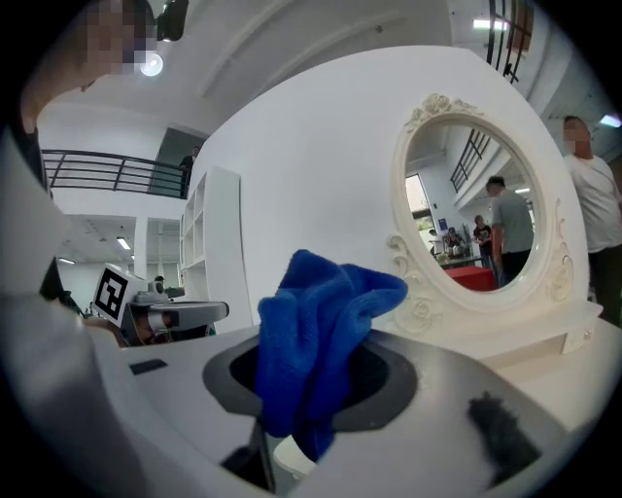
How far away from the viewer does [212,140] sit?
1648mm

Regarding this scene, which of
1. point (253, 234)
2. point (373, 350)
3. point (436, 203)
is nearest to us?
point (373, 350)

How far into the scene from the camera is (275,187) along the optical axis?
0.753 metres

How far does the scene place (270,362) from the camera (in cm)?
6.2

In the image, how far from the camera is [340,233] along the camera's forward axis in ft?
1.798

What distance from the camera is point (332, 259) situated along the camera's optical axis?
56.7 cm

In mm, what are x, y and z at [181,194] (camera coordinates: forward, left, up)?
(2388, 2779, 1200)

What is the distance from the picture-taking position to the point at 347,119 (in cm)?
51.0

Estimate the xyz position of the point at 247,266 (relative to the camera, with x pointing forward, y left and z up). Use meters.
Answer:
(0.906, 0.421, -0.108)

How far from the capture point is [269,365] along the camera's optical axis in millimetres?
62

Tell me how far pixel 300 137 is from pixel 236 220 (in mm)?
659

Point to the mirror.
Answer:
(485, 219)

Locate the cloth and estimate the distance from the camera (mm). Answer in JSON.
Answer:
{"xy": [322, 331], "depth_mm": 77}

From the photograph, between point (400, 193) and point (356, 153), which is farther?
point (356, 153)

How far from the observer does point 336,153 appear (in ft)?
1.790

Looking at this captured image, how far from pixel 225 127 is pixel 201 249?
1.615m

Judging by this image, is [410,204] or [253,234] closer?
[410,204]

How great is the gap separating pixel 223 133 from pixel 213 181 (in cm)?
124.8

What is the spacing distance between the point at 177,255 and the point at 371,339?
542.5 cm
